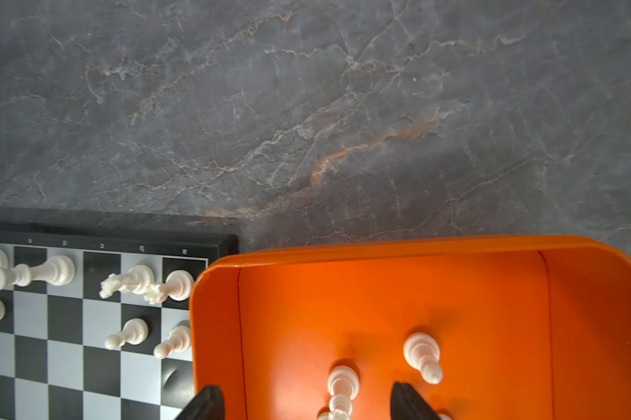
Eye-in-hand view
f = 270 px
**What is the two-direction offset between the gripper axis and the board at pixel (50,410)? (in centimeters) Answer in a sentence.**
The sideways and vertical offset from the gripper's axis to the board at pixel (50,410) is 19 cm to the left and 11 cm down.

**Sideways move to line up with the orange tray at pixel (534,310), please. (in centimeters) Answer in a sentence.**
Taken left-right from the claw, the orange tray at pixel (534,310) is located 13 cm to the right.

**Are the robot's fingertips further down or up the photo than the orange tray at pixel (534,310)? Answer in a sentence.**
In the photo, the robot's fingertips appear further down.

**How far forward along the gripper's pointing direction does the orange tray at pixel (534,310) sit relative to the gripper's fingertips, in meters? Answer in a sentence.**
Along the gripper's pointing direction, the orange tray at pixel (534,310) lies ahead of the fingertips by 0.06 m.

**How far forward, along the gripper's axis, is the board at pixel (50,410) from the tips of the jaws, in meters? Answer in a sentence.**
The forward distance from the fingertips along the gripper's pointing direction to the board at pixel (50,410) is 0.07 m.

